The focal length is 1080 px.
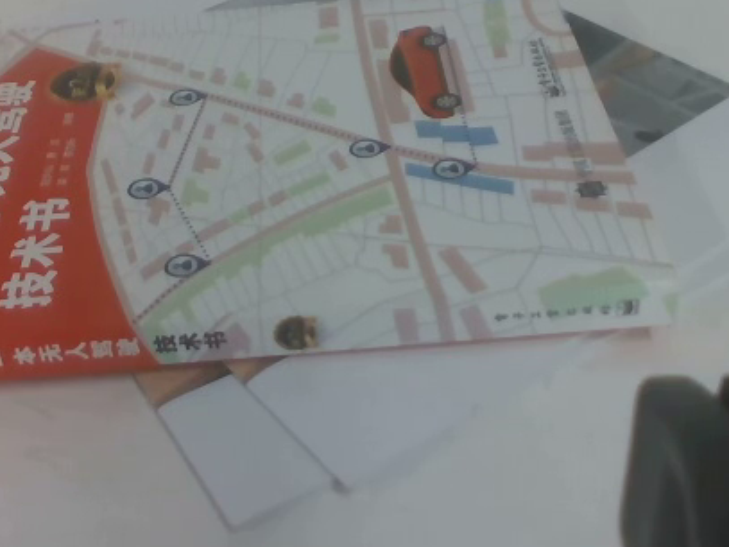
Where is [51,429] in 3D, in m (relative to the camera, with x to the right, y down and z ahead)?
(-0.087, 0.043, 0.296)

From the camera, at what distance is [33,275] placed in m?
0.313

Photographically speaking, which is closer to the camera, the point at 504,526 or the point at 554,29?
the point at 504,526

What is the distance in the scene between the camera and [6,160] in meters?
0.356

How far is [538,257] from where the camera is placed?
311 millimetres

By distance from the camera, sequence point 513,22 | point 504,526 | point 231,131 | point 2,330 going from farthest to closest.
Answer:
point 513,22
point 231,131
point 2,330
point 504,526

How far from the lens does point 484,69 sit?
0.384 m

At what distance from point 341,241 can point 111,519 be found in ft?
0.339

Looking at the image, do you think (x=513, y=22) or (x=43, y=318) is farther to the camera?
(x=513, y=22)

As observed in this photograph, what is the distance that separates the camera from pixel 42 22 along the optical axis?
18.76 inches

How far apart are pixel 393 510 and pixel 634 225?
111 mm

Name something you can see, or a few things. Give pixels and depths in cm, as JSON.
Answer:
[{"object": "orange book", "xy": [242, 198], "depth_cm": 33.6}]

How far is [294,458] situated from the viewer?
28.4 cm

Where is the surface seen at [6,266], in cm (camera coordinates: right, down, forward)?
(-10.7, -0.2, 31.7)

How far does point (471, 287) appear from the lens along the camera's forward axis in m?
0.305

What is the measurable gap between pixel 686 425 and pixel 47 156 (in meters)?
0.291

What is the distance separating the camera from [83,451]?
29.0 centimetres

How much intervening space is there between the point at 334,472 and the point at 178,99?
0.161 m
